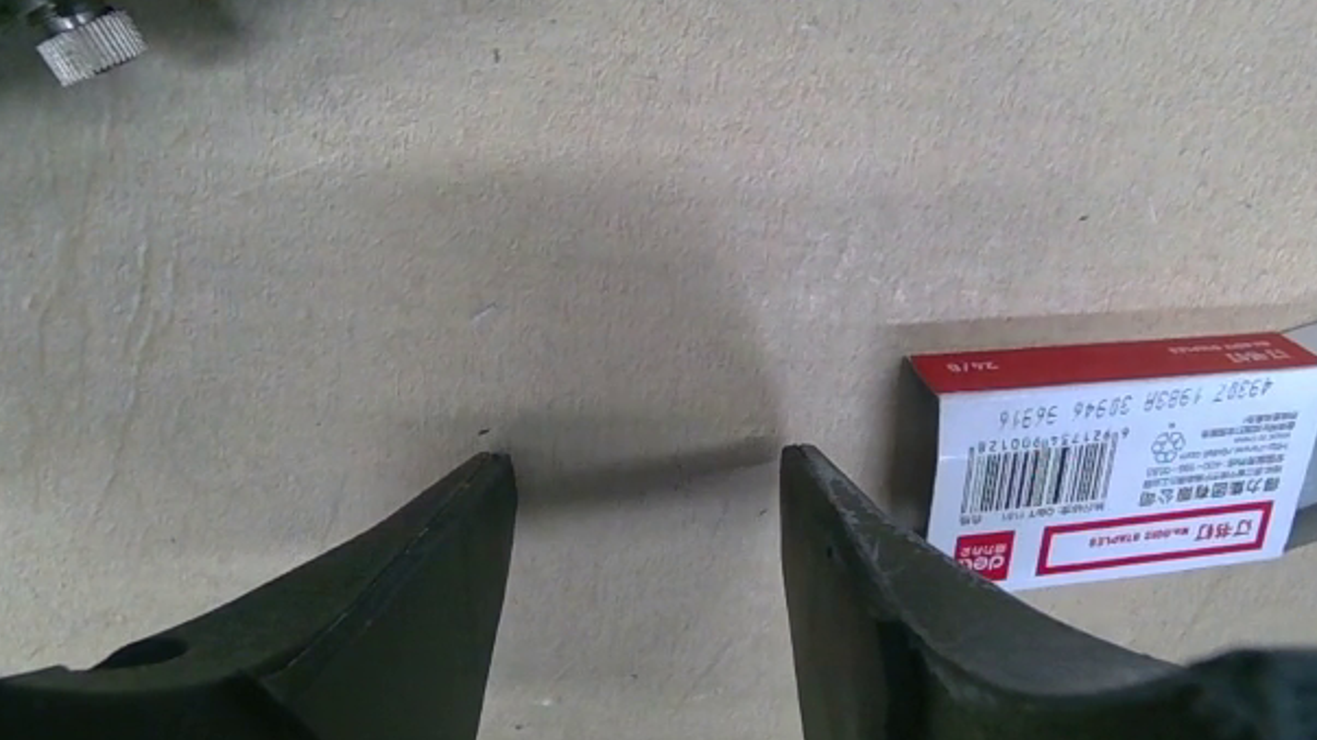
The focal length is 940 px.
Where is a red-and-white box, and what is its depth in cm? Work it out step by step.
Location: (1121, 446)
Opposite edges: (1121, 344), (1136, 575)
Size in the image = sqrt((1136 - 1121)**2 + (575 - 344)**2) = 231 px
Real size ~ 4.0 cm
Distance = focal length * real size / size in the image = 940 * 4.0 / 231 = 16.3 cm
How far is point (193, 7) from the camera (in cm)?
12.0
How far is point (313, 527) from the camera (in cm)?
15.0
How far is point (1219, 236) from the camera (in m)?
0.155
